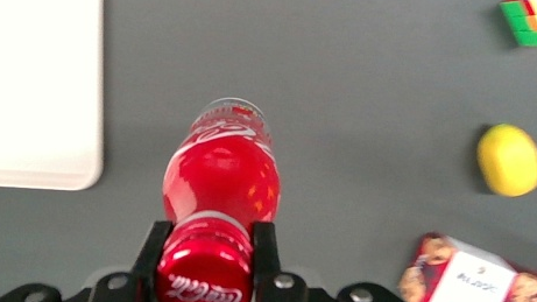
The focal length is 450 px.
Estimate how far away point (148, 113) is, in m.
0.53
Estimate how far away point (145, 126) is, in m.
0.53
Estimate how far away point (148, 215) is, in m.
0.55
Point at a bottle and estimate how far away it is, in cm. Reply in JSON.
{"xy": [219, 185], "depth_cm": 17.7}
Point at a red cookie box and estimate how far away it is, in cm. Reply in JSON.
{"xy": [497, 290], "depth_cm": 51.0}
